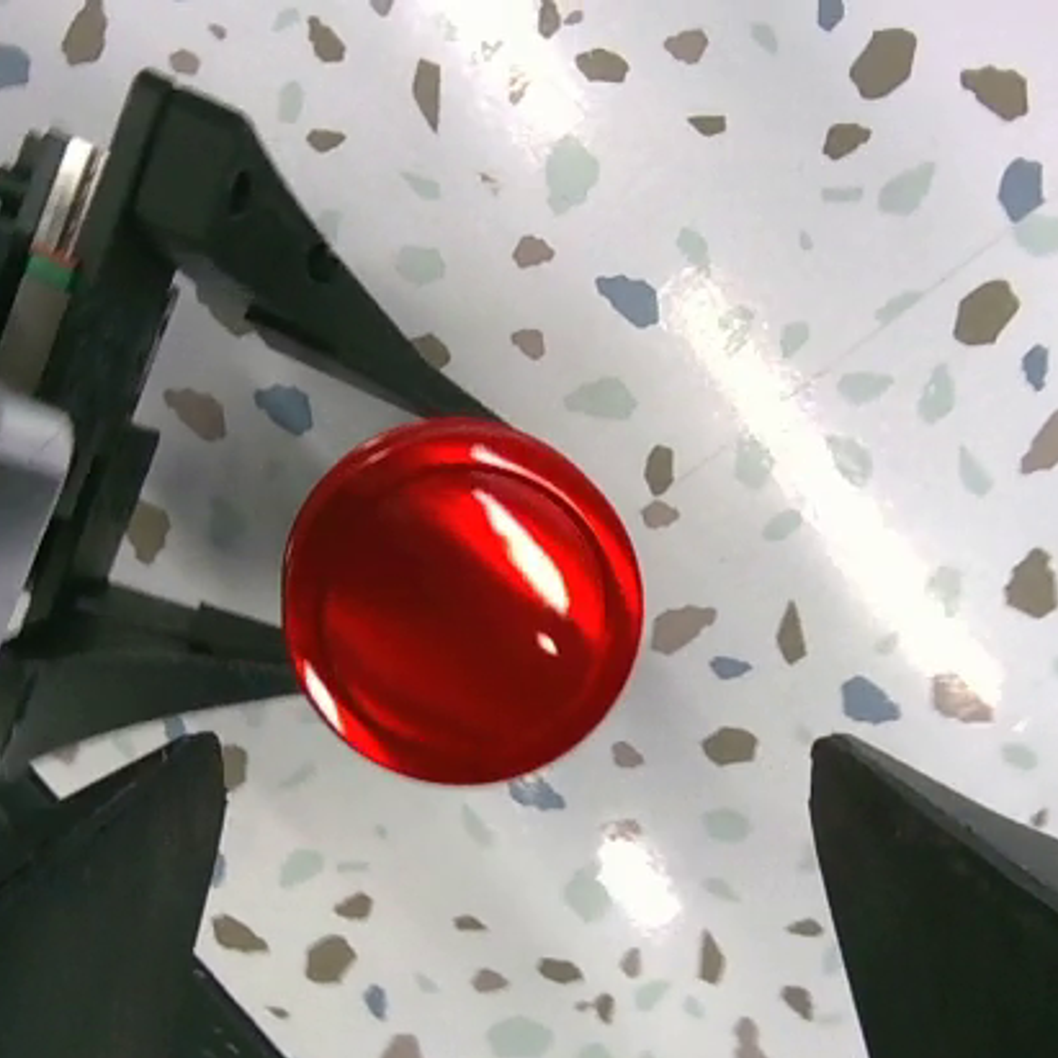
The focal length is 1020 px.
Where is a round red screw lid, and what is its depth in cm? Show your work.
Pixel: (464, 598)
Opposite edges: (330, 473), (588, 731)
Size in the image = √((588 − 330)² + (731 − 473)²) = 365 px
Actual size ≈ 6.3 cm
Distance from the camera = focal length × actual size / size in the image = 1020 × 6.3 / 365 = 17.6 cm
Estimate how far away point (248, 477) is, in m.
0.297
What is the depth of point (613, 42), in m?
0.267
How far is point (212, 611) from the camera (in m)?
0.248
